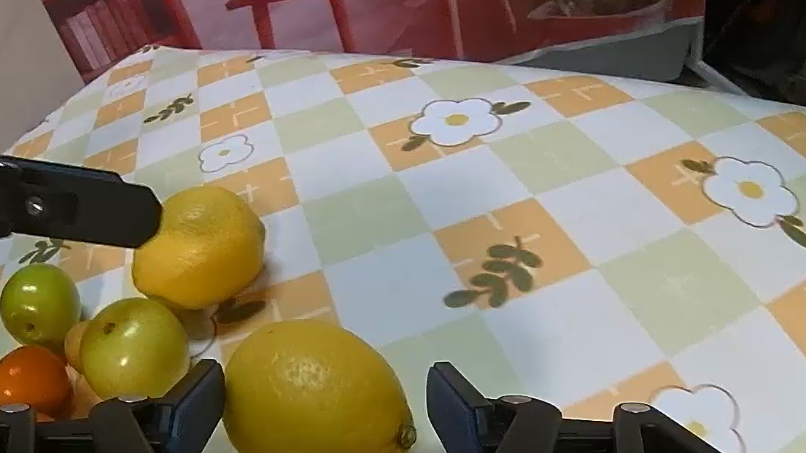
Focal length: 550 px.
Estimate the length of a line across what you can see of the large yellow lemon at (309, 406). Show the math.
Physical size ≈ 4.7 cm
Endpoints: (229, 439), (395, 373)
Apparent size = √((395 - 229)² + (439 - 373)²) = 179 px
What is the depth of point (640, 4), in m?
0.863
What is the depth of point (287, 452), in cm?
12.8
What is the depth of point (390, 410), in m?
0.134
